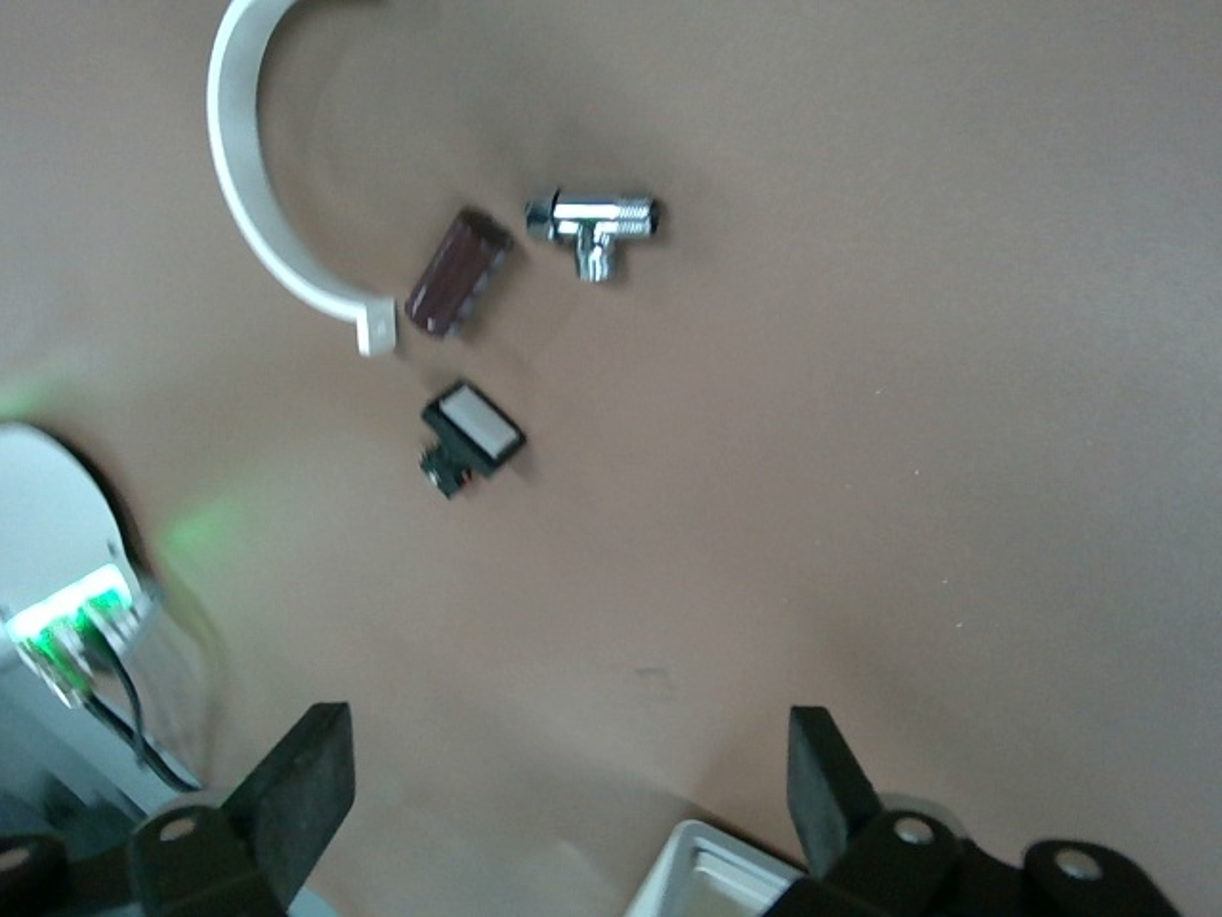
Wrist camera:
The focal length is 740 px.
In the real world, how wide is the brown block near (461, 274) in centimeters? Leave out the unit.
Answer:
2.7
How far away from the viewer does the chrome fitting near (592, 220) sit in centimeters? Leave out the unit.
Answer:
32.4
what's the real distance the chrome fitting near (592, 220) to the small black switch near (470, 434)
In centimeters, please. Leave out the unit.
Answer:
12.8
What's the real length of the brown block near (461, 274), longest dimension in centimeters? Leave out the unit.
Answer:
6.5
